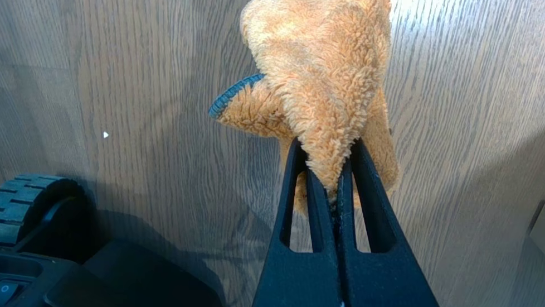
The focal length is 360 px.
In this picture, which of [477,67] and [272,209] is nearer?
[477,67]

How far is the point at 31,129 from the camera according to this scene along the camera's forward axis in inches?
19.27

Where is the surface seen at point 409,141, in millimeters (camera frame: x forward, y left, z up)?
(443, -172, 16)

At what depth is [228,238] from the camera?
0.529 metres

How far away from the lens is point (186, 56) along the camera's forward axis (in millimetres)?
426

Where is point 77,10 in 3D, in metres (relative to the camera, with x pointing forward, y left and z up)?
(0.418, 0.223, 0.164)

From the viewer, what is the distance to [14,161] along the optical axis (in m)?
0.513

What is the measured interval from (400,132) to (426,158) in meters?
0.052

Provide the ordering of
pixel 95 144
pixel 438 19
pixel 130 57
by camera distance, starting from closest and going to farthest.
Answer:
pixel 438 19
pixel 130 57
pixel 95 144

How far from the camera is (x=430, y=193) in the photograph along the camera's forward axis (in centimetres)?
47.0

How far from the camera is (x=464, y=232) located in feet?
1.607

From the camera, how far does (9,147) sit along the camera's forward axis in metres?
0.505

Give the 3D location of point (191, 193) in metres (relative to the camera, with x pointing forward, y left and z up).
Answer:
(0.504, 0.113, -0.055)

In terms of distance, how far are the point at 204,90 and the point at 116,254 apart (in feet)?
0.777

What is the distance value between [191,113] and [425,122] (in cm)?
29.1

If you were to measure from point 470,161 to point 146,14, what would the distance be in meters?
0.434

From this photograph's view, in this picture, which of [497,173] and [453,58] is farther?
[497,173]

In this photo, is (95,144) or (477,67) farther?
(95,144)

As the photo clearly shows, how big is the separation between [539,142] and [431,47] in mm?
194

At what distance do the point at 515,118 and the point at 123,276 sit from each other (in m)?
0.512

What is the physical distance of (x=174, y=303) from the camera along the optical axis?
45.8cm

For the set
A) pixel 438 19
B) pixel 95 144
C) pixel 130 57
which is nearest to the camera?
pixel 438 19

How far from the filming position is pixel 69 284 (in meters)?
0.329
